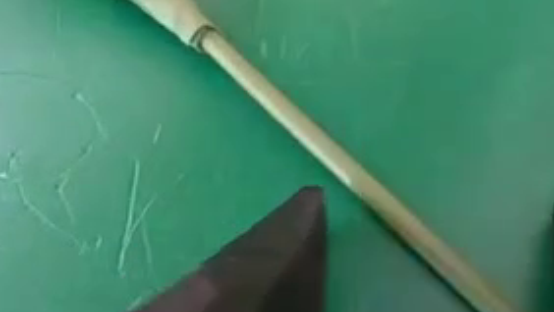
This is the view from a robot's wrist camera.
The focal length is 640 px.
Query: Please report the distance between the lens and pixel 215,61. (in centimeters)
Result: Close to 13.0 centimetres.
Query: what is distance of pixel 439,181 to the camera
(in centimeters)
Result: About 11.2 centimetres.
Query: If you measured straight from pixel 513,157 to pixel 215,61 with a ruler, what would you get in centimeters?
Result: The distance is about 6.1 centimetres.
